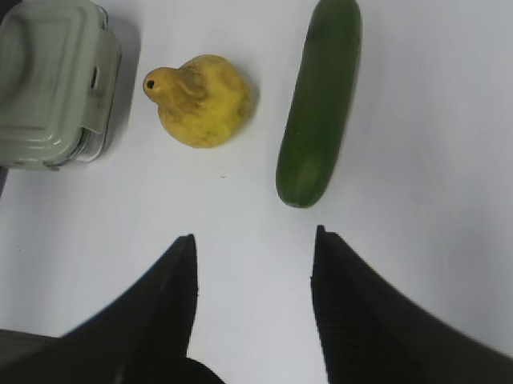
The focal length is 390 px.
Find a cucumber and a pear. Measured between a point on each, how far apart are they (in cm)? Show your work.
Cucumber: at (318, 99), depth ≈ 28.6 cm
Pear: at (204, 99), depth ≈ 28.1 cm
Offset in the image plane ≈ 8.2 cm
Depth offset = 28.6 − 28.1 = 0.5 cm
Straight-line distance = √(offset in the image plane² + depth offset²) = √(8.2² + 0.5²) = 8.2 cm
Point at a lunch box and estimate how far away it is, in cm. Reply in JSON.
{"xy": [52, 84], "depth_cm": 31.5}
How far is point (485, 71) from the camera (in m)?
0.30
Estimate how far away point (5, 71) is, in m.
0.33
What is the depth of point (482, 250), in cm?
27.4
